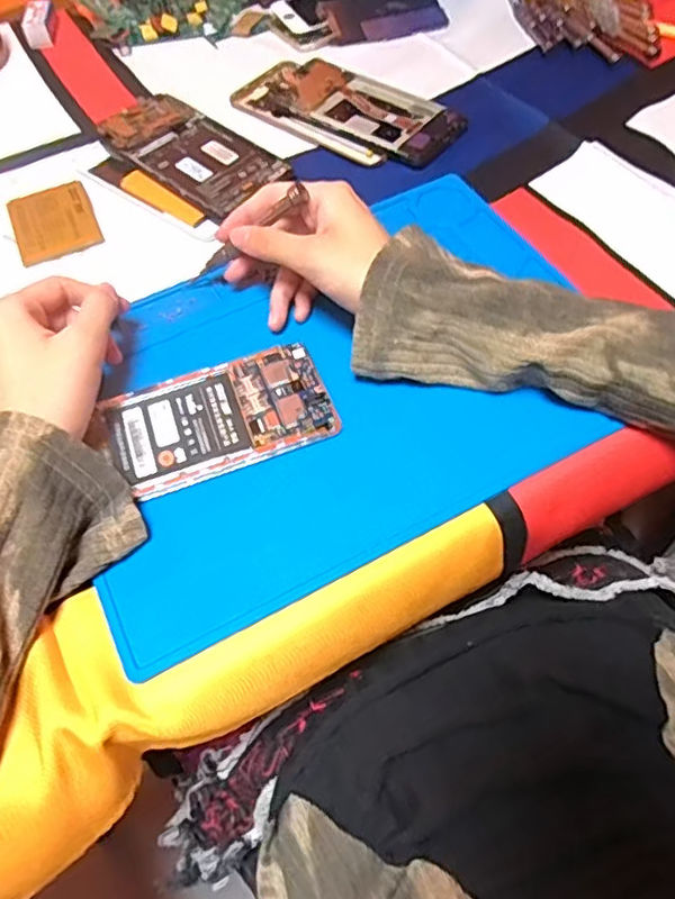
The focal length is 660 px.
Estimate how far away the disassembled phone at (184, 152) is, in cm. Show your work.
Edges: (99, 126), (291, 175)
True span parallel to the image plane ≈ 14.7 cm
Span in pixels = √((291 − 99)² + (175 − 126)²) = 198 px
Depth = focal length × true span ÷ span in pixels = 660 × 14.7 ÷ 198 = 49.0 cm
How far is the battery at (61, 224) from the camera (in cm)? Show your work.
Edges: (13, 235), (94, 210)
True span parallel to the image plane ≈ 5.9 cm
Span in pixels = √((94 − 13)² + (235 − 210)²) = 85 px
Depth = focal length × true span ÷ span in pixels = 660 × 5.9 ÷ 85 = 45.8 cm
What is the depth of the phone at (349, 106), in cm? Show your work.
Edges: (254, 79), (445, 151)
True span parallel to the image plane ≈ 15.9 cm
Span in pixels = √((445 − 254)² + (151 − 79)²) = 204 px
Depth = focal length × true span ÷ span in pixels = 660 × 15.9 ÷ 204 = 51.4 cm
